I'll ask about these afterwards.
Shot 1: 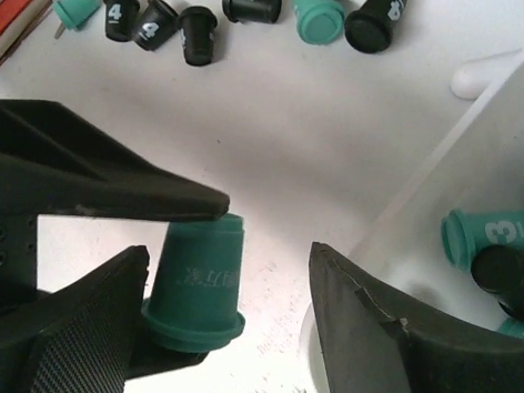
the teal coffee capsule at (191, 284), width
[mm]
27
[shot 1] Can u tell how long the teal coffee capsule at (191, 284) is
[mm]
40
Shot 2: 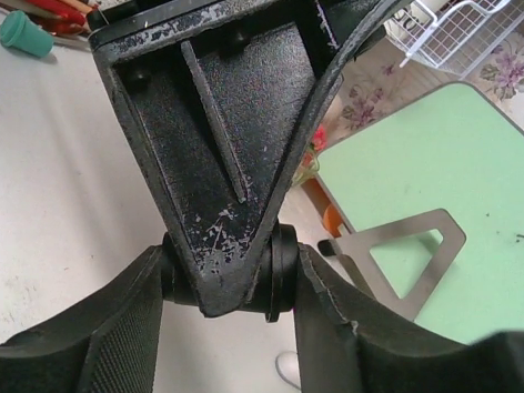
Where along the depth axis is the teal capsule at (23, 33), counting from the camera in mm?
415
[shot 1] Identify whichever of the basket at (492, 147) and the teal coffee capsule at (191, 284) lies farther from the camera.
basket
